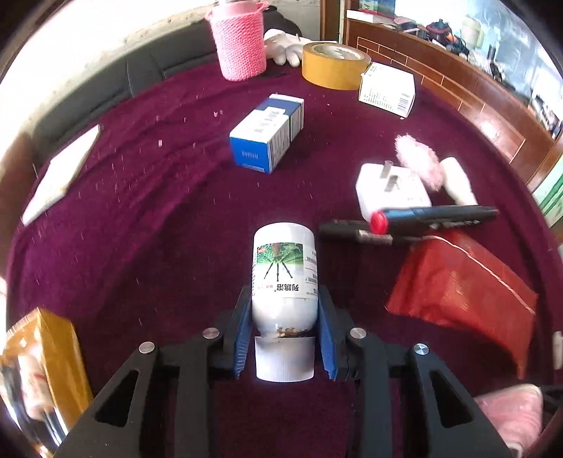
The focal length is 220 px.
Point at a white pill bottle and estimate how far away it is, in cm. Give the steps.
Position in the image: (284, 255)
Edges: (252, 302), (317, 302)
Span in the image = 317 - 252 = 65 px
Actual span ≈ 3.1 cm
Depth = focal length * actual span / span in the image = 220 * 3.1 / 65 = 10.5 cm
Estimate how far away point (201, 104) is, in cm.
23.9
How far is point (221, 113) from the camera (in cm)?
22.2
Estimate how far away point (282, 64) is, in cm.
30.2
